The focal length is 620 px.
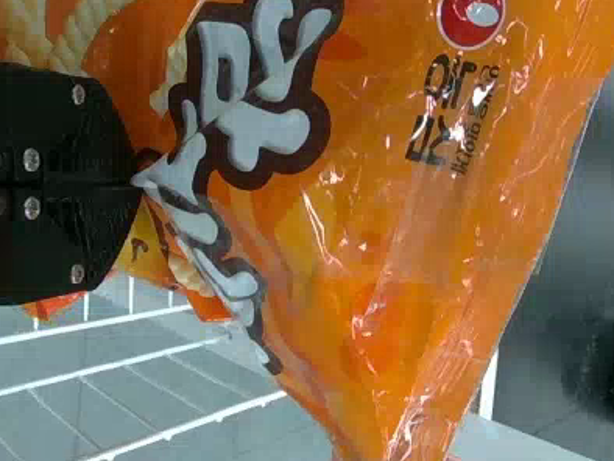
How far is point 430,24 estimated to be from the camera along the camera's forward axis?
0.387ft

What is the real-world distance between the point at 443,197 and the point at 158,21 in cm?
8.0

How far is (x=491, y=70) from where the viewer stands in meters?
0.118

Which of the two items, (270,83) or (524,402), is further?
(524,402)

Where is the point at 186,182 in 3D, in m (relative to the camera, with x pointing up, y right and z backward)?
(0.011, -0.027, -0.140)

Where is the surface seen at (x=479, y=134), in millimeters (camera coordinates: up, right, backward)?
(20, 35, -123)

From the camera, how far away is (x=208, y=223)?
14.1 cm

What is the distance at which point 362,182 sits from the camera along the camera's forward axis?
0.127 metres

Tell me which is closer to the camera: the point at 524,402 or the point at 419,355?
the point at 419,355

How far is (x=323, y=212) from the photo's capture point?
0.128 meters

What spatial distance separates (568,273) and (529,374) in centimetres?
50.7

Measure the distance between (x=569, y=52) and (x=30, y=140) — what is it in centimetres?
11.3

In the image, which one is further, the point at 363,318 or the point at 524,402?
the point at 524,402

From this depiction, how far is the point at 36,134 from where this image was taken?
13.1cm

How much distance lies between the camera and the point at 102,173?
0.489 feet

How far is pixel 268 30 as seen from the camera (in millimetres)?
133

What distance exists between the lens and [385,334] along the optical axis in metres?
0.135

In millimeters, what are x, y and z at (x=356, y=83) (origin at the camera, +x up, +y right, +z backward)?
(30, 10, -125)

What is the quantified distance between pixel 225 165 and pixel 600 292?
3.278 meters

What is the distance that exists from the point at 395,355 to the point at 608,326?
3421 mm
